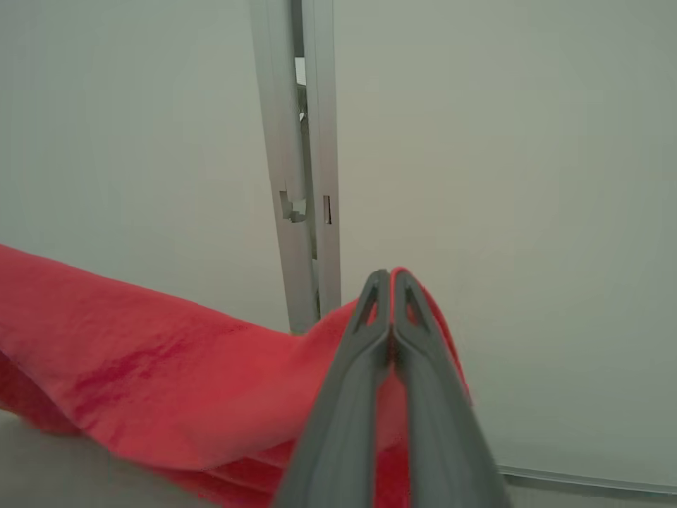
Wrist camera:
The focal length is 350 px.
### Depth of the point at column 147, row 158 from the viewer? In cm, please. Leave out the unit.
45.8

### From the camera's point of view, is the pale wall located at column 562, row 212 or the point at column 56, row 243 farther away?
point at column 56, row 243

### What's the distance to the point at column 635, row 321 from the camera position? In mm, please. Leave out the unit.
372

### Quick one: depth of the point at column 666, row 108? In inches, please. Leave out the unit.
11.5

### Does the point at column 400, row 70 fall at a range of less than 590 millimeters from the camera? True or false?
True.

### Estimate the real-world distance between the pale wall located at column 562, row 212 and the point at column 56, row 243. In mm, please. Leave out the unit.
683

